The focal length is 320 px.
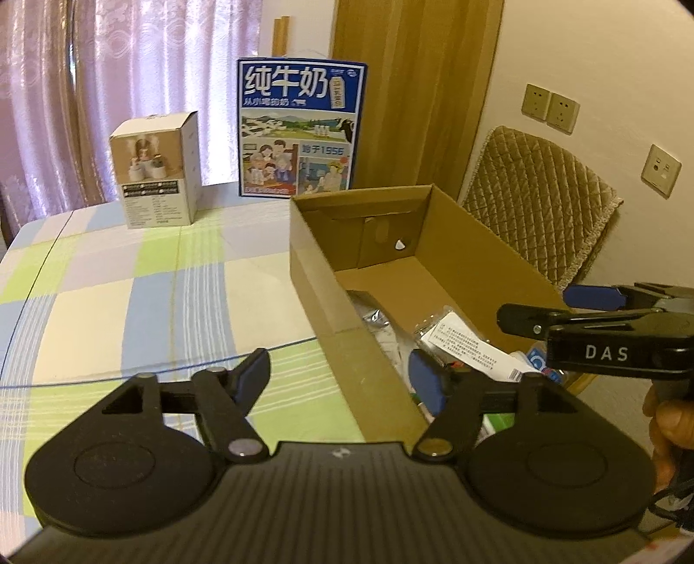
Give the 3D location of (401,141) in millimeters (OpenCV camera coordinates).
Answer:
(152, -348, 777)

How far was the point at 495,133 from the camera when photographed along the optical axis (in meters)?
0.741

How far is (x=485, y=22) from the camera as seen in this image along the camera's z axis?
617mm

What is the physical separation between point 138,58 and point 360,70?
1.128 meters

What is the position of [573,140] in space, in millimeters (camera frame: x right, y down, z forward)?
(559, -328, 583)

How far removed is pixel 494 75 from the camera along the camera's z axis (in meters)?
0.735

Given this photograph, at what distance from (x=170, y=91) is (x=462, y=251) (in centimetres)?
132.2

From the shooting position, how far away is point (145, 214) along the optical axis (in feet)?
1.597

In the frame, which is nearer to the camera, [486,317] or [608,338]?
[608,338]

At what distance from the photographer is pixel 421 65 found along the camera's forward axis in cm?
65.5

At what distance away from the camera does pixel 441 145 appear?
84.4cm

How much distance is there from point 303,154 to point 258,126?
0.325 feet

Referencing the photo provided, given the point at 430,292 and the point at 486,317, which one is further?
the point at 430,292

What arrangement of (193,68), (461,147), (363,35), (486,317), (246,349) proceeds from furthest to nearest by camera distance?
(193,68), (461,147), (363,35), (486,317), (246,349)

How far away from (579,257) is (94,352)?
884 mm

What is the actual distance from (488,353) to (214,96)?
1395 mm

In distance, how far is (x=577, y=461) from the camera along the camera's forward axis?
1.77 inches

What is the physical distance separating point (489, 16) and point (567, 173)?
495mm

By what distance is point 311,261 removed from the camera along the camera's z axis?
324 millimetres

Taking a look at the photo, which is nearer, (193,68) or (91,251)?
(91,251)

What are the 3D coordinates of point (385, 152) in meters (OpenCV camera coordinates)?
(0.111, -0.315, 0.783)

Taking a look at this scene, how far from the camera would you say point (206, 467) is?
51 mm

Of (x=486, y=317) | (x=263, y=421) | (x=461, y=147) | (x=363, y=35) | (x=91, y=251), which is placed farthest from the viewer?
(x=461, y=147)
